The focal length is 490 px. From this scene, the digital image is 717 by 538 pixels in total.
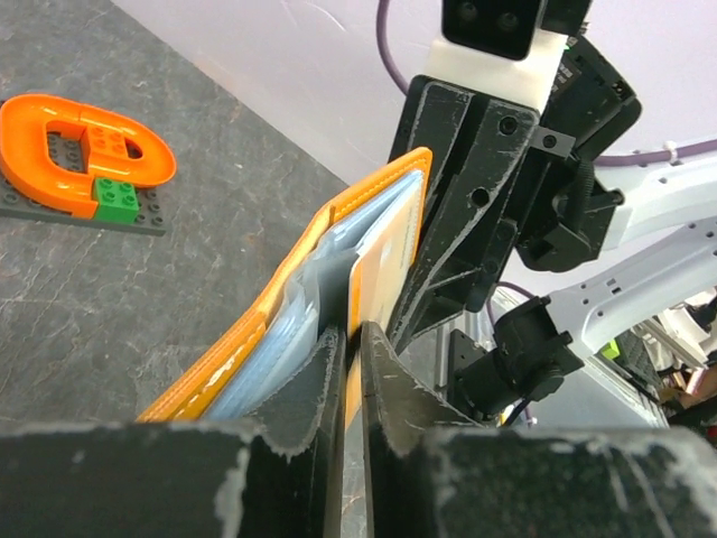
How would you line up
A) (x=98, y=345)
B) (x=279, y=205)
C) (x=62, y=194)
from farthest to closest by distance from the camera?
(x=279, y=205), (x=62, y=194), (x=98, y=345)

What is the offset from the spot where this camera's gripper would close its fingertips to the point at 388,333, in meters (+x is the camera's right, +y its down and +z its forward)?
(0.013, 0.005, 0.032)

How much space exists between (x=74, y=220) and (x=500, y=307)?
0.632m

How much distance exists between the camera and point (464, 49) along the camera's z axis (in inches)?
8.67

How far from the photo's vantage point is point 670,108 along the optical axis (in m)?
0.654

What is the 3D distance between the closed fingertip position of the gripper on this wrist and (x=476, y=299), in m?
0.110

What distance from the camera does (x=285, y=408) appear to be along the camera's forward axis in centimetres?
8.1

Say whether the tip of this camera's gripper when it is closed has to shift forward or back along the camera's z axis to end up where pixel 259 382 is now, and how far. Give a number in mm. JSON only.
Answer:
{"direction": "back", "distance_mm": 46}

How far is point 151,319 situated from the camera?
383 mm

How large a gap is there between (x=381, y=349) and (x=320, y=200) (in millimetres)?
567

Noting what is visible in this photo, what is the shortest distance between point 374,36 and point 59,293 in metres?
0.522

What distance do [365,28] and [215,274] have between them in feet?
1.375

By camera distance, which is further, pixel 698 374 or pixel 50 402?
pixel 698 374

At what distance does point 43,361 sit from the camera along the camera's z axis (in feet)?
1.029

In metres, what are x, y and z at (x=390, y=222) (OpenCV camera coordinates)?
(0.009, -0.014, 0.142)

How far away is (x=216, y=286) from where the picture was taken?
1.468ft

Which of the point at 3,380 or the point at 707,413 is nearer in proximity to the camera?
the point at 3,380

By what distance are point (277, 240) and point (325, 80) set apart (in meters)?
0.297

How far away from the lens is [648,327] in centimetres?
128.8

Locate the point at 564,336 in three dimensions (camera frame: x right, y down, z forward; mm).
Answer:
(203, 67, 476)

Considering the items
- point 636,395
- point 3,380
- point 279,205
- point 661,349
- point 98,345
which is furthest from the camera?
point 661,349

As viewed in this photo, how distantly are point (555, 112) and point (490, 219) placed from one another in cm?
9.4

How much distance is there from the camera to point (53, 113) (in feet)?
1.373

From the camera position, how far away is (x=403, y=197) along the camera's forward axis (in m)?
0.153

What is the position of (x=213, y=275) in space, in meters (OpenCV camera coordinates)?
(-0.136, 0.006, 0.454)

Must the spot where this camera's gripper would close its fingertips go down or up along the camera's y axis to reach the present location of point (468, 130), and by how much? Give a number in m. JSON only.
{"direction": "up", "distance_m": 0.080}

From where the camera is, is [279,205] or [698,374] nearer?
[279,205]
